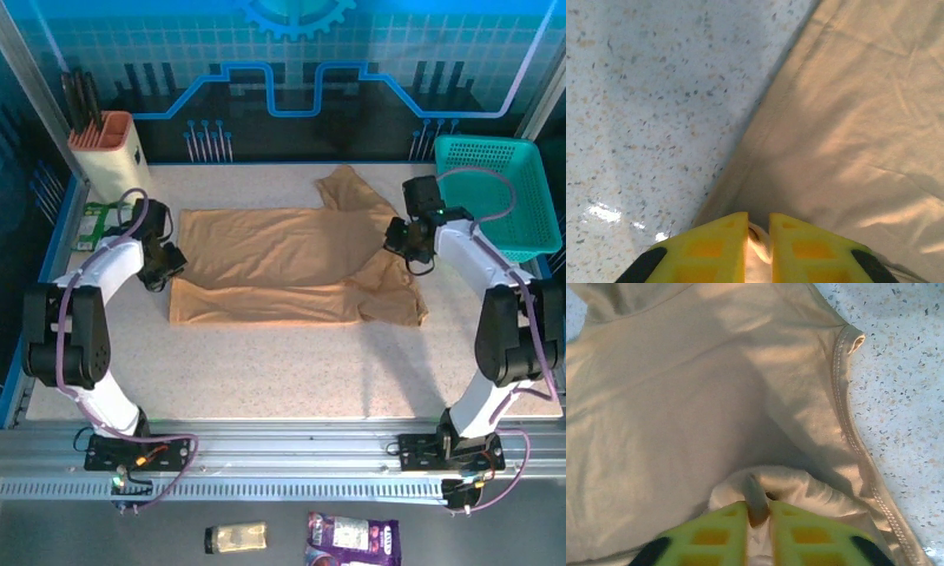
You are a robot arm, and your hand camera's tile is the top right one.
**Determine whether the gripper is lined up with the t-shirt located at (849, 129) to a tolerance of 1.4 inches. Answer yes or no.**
no

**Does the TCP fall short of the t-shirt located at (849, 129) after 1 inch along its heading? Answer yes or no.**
yes

